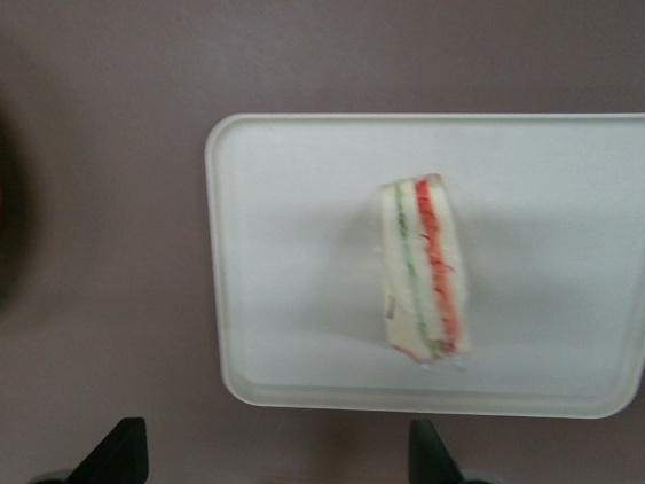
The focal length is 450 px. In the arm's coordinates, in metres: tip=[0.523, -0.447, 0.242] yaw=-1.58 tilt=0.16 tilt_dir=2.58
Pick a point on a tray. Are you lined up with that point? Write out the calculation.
Tray: pixel (289, 228)
Spot straight below the gripper: (321, 260)
Gap right in the picture: about -0.028 m
Gap up in the picture: about 0.028 m
Picture right, in the arm's axes = (cos(yaw), sin(yaw)) = (cos(-1.58), sin(-1.58)) = (-0.009, -1.000)
Picture up, in the arm's axes = (-sin(yaw), cos(yaw)) = (1.000, -0.009)
Move = gap right * picture right + gap up * picture up = -0.028 * (-0.009, -1.000) + 0.028 * (1.000, -0.009) = (0.028, 0.028) m
Target = tip + move = (0.523, -0.447) + (0.028, 0.028) = (0.551, -0.419) m
Distance to move = sqrt(0.028^2 + 0.028^2) = 0.040 m
Lined up (within 0.02 m)? 0.040 >= 0.02, so no
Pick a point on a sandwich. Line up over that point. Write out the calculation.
Sandwich: pixel (427, 270)
Spot straight below the gripper: (321, 260)
Gap right in the picture: about 0.083 m
Gap up in the picture: about 0.004 m
Picture right, in the arm's axes = (cos(yaw), sin(yaw)) = (cos(-1.58), sin(-1.58)) = (-0.009, -1.000)
Picture up, in the arm's axes = (-sin(yaw), cos(yaw)) = (1.000, -0.009)
Move = gap right * picture right + gap up * picture up = 0.083 * (-0.009, -1.000) + 0.004 * (1.000, -0.009) = (0.003, -0.083) m
Target = tip + move = (0.523, -0.447) + (0.003, -0.083) = (0.526, -0.530) m
Distance to move = sqrt(0.003^2 + (-0.083)^2) = 0.083 m
Lined up to begin with (within 0.02 m)? 0.083 >= 0.02, so no
